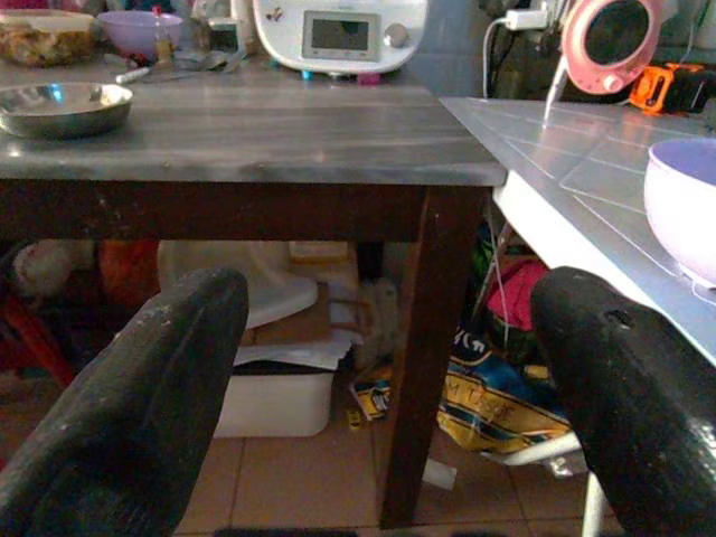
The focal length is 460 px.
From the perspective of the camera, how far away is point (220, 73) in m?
0.74

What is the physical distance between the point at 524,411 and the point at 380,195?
537mm

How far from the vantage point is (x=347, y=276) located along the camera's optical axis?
102.9cm

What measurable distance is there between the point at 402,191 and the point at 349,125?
115mm

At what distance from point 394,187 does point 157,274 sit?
27.57 inches

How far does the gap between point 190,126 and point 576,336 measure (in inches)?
18.90

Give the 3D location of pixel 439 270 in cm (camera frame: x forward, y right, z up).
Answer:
(49.7, 8.1, -0.2)

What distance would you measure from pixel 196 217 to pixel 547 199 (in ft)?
1.05

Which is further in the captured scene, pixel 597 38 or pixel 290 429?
pixel 290 429

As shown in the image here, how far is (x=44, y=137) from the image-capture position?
16.26 inches

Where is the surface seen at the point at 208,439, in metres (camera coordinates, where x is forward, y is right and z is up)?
(0.080, -0.027, -0.030)

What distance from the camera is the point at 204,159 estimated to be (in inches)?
15.71

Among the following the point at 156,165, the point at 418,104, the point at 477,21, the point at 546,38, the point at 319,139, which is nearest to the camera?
the point at 156,165

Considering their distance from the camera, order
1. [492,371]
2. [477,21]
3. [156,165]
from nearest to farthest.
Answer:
1. [156,165]
2. [492,371]
3. [477,21]

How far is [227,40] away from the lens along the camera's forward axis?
85.0 cm

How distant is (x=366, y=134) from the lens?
48.3 centimetres

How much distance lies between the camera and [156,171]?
1.278 ft

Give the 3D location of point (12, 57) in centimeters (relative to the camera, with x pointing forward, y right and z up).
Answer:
(68.7, -53.3, 32.0)

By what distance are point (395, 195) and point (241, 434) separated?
717 millimetres

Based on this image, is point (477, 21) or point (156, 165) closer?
point (156, 165)

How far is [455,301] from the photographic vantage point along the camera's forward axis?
1.709ft

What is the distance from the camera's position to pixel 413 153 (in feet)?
1.45

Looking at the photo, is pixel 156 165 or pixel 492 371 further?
pixel 492 371
